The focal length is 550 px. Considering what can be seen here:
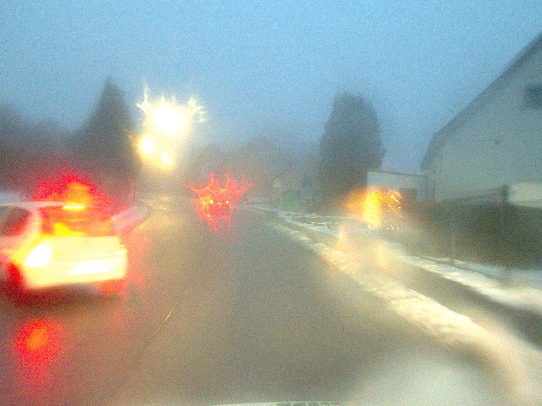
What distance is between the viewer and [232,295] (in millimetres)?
8878

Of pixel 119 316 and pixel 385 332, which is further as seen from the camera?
pixel 119 316

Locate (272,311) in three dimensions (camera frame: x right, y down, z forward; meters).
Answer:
(0.02, 1.46, 7.72)

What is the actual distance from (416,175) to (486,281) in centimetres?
2404

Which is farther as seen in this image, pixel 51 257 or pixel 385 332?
pixel 51 257

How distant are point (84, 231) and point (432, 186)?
1049 inches

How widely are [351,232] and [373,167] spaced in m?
16.3

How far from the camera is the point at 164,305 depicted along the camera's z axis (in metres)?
8.09

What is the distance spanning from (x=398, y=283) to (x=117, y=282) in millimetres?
4643

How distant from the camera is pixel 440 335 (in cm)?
661

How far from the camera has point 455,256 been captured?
15.1m

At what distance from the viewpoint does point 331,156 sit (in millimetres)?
39439

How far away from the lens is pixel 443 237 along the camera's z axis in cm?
1519

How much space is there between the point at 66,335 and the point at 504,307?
19.5 feet

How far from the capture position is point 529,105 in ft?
74.2

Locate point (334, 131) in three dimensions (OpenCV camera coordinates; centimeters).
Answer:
(468, -504, 4003)

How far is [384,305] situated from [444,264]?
4920mm

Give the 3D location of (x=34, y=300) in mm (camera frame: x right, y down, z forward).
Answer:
(-3184, 1255, 7505)

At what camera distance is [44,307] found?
7715 millimetres

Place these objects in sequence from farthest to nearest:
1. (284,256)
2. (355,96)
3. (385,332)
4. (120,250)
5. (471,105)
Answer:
1. (355,96)
2. (471,105)
3. (284,256)
4. (120,250)
5. (385,332)

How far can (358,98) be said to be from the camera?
39.5 meters

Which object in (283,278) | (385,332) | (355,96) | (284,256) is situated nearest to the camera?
(385,332)

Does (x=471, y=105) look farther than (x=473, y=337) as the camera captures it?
Yes
